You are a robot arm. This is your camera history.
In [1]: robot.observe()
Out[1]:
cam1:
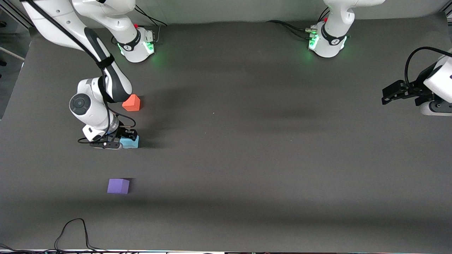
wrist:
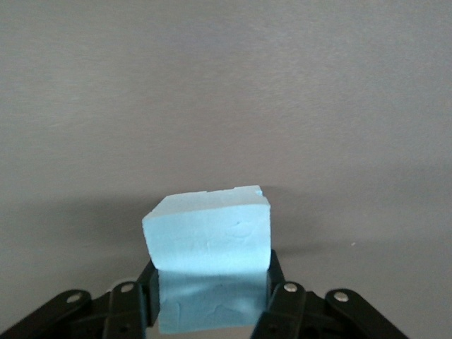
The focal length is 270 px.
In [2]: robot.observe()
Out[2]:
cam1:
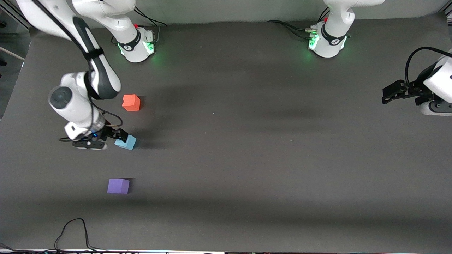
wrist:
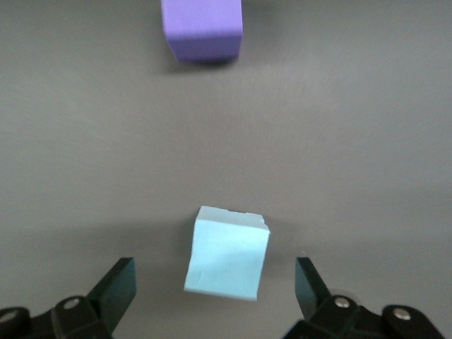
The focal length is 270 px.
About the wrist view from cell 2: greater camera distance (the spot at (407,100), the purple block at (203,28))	The spot at (407,100)
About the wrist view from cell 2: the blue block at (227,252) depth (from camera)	21.2 centimetres
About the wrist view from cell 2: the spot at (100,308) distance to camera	11.4 centimetres
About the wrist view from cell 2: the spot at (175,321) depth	28.7 centimetres
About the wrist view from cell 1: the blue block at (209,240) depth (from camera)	12.9 centimetres
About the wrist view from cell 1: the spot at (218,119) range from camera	19.1 centimetres
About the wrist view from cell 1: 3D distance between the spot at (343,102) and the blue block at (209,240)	13.6 centimetres
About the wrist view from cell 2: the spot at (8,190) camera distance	27.5 centimetres
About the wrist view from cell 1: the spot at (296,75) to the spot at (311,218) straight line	10.3 centimetres
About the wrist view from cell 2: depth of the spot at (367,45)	27.1 centimetres
